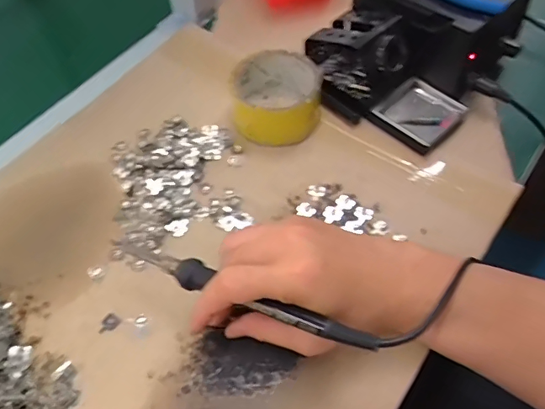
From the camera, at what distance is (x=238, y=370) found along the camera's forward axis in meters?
0.351

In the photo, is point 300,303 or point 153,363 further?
point 153,363

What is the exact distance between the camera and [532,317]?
325mm

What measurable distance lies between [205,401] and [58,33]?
0.779 metres

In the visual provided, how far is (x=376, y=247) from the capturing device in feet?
1.118

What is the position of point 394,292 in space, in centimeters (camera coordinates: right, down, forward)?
(8.3, 6.0, 32.4)

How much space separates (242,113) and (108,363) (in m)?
0.247

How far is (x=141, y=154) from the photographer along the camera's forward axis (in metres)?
0.465

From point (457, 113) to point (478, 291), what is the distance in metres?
0.215

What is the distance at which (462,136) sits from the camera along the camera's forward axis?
0.460 metres

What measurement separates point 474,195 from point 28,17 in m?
0.806

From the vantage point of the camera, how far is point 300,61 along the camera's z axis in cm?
46.7

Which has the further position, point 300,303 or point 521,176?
point 521,176

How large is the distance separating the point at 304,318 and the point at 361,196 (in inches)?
6.50

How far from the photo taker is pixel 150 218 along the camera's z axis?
1.385ft

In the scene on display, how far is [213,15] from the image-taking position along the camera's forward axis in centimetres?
58.5

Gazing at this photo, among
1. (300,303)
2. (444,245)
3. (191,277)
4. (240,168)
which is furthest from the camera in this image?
(240,168)

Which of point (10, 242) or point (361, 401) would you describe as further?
point (10, 242)

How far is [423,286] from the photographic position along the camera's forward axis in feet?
1.092

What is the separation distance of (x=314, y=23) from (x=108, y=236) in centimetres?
39.1

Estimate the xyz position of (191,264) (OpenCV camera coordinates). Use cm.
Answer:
(-5.8, 4.3, 33.9)

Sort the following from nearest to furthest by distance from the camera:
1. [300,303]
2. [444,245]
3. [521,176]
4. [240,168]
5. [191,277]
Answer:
[300,303], [191,277], [444,245], [240,168], [521,176]

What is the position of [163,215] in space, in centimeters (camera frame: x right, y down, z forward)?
(-9.7, 0.9, 42.3)
